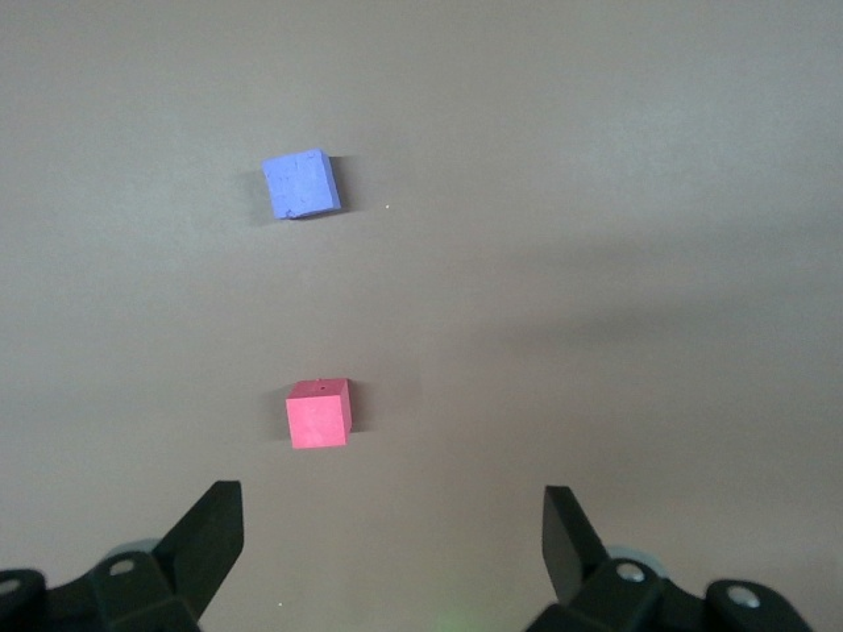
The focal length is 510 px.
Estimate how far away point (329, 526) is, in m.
0.648
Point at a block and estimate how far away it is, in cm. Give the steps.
Location: (299, 178)
Endpoints: (269, 191), (333, 177)
Size in pixels = √((333 - 269)² + (191 - 177)²) = 66 px
Physical size ≈ 6.6 cm
Depth = focal length × physical size / size in pixels = 510 × 6.6 / 66 = 51.0 cm
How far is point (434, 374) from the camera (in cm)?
61.3
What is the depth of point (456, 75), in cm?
55.0
